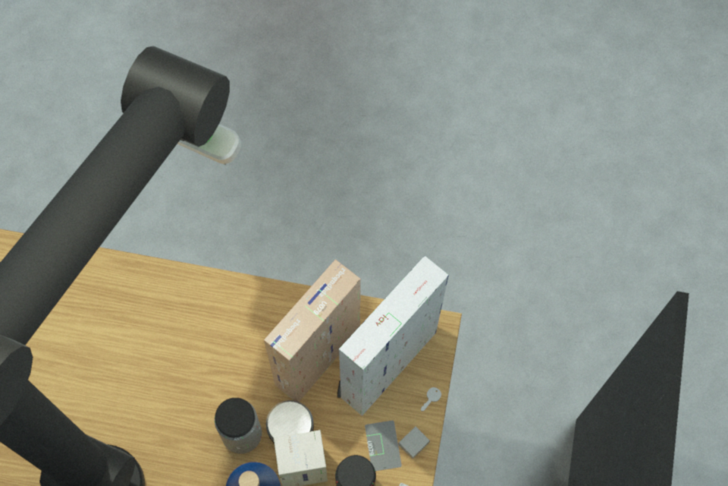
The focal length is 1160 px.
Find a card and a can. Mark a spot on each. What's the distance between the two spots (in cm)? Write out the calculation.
Card: at (383, 445), depth ≈ 209.3 cm
Can: at (289, 419), depth ≈ 207.4 cm
Gap across the image ≈ 17.6 cm
Depth gap = 209.3 - 207.4 = 1.9 cm
Distance = √(gap across the image² + depth gap²) = √(17.6² + 1.9²) = 17.7 cm
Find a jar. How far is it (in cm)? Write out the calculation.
Pixel: (238, 425)
Edges: (219, 435), (256, 416)
Span in the image = √((256 - 219)² + (435 - 416)²) = 42 px
Physical span ≈ 7.0 cm
Distance = focal length × physical span / span in the image = 1160 × 7.0 / 42 = 193.3 cm
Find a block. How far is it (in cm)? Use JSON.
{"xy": [414, 443], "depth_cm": 207.4}
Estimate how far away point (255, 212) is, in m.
2.97
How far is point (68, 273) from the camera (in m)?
1.41
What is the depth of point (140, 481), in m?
2.03
